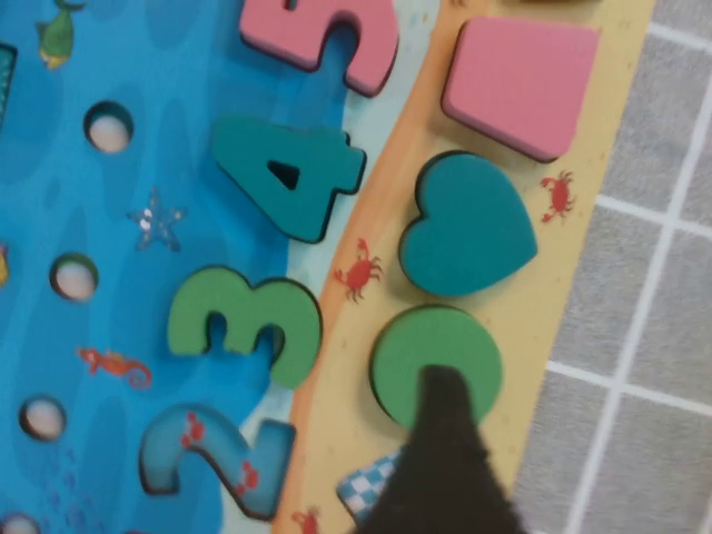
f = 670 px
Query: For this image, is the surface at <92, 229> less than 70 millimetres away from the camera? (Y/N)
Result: N.
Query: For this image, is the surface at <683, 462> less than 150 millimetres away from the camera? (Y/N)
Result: N.
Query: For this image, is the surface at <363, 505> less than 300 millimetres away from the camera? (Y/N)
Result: Y.
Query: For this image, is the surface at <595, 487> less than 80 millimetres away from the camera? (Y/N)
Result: N.
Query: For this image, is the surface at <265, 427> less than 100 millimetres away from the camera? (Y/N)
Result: N.
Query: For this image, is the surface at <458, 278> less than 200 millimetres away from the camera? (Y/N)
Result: Y.
